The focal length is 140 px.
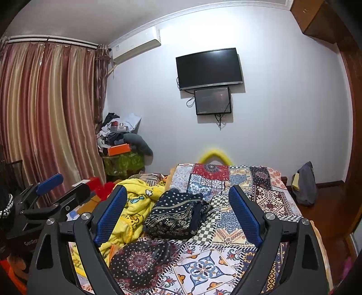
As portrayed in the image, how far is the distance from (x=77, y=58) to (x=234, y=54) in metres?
2.11

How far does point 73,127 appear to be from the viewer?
4.637ft

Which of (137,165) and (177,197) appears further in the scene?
(137,165)

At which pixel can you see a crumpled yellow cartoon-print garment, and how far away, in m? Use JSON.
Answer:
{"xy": [136, 199], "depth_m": 0.618}

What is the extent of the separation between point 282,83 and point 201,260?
168.8 centimetres

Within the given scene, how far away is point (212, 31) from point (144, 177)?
1834 mm

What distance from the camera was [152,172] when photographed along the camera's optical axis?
78.79 inches

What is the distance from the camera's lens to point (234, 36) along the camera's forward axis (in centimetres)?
112.4

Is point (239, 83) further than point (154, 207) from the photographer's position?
Yes

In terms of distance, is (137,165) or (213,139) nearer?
(213,139)

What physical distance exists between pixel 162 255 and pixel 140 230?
7.79 inches

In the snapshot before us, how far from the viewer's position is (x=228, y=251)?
1.033 feet

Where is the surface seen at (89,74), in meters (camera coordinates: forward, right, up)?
(1.569, -1.294, 1.113)

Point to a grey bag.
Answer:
(305, 184)

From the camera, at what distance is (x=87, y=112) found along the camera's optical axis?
1593 mm

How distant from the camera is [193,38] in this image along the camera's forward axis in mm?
1314

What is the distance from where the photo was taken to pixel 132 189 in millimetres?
674

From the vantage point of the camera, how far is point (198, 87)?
4.658 ft

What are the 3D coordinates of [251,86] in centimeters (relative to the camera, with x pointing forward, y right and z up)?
(123.9, 80.7, 67.4)

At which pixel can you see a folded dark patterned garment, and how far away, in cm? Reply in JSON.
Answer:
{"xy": [175, 213], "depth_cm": 48.9}
